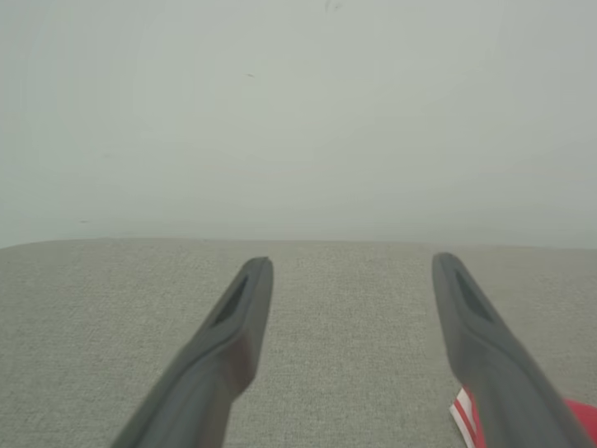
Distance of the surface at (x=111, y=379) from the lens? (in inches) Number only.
12
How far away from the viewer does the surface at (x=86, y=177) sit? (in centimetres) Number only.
66
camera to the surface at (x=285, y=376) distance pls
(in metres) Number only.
0.29
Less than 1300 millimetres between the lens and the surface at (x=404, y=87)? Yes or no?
yes
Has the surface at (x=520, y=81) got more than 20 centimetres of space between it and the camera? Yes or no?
yes
